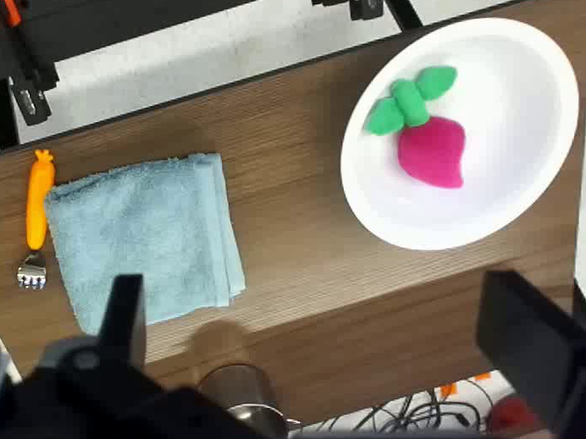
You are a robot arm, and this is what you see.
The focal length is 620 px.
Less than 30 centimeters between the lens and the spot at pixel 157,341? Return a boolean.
False
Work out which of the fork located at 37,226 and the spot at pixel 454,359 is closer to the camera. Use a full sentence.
In this photo, of the fork located at 37,226 and the spot at pixel 454,359, the one closer to the camera is the fork located at 37,226.
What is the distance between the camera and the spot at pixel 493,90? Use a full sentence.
The spot at pixel 493,90 lies at roughly 57.6 centimeters from the camera.
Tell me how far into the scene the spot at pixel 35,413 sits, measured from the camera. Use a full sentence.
The spot at pixel 35,413 lies at roughly 10.3 centimeters from the camera.
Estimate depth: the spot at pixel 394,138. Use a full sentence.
The range from the camera to the spot at pixel 394,138 is 57.8 centimeters.
